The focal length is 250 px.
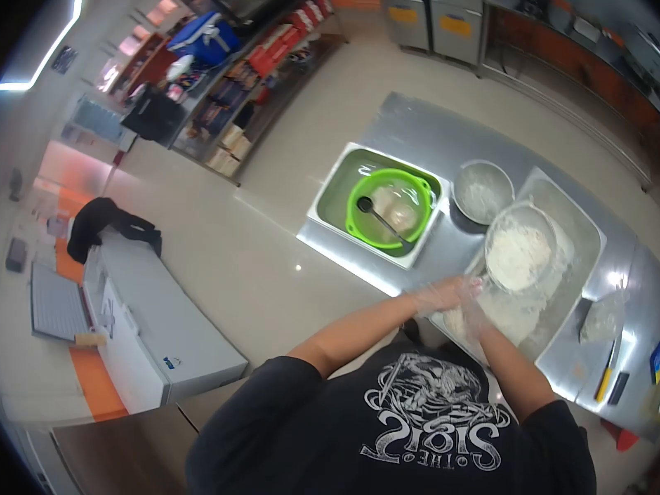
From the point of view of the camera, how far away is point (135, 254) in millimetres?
2218

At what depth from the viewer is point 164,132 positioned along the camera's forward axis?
1389 millimetres

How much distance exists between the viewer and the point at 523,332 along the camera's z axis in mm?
568

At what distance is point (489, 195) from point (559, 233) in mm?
297

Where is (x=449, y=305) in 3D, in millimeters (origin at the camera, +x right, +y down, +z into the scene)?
(254, 124, 486)

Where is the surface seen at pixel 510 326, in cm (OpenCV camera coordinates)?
(54.3, 24.2, 59.7)

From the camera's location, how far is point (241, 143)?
1.989m

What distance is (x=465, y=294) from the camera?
0.473m

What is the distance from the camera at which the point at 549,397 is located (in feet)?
0.935

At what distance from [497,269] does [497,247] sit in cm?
5.4

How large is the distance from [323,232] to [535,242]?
2.174 feet

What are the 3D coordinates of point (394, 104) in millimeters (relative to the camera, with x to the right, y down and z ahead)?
(245, -574, 873)

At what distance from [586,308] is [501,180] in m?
0.549

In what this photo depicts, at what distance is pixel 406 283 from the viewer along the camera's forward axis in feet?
2.405

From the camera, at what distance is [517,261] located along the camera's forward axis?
0.504 metres

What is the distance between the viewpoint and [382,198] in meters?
0.714

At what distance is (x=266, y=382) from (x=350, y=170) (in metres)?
0.633
